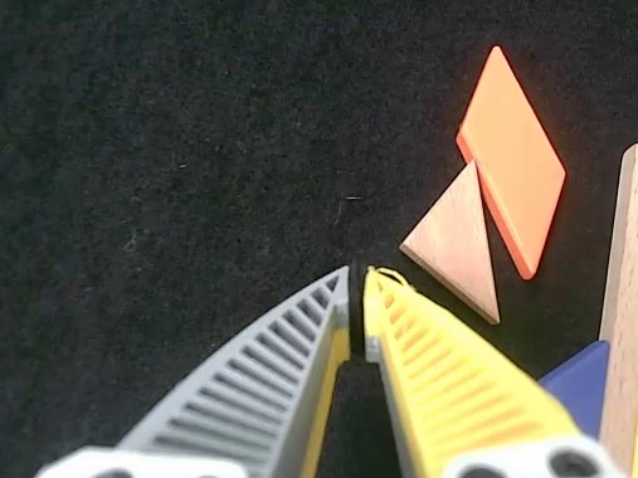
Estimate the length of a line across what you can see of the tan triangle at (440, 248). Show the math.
True span ≈ 2.4 cm
Opposite edges: (406, 254), (487, 241)
Span in pixels = √((487 − 406)² + (254 − 241)²) = 82 px
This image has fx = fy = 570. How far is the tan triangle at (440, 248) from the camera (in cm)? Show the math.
Distance = focal length × true span ÷ span in pixels = 570 × 2.4 ÷ 82 = 16.7 cm
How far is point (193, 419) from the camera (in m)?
0.084
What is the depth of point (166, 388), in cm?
15.0
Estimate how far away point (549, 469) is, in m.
0.073
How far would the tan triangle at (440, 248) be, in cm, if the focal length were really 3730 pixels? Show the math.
Distance = focal length × true span ÷ span in pixels = 3730 × 2.4 ÷ 82 = 109.2 cm
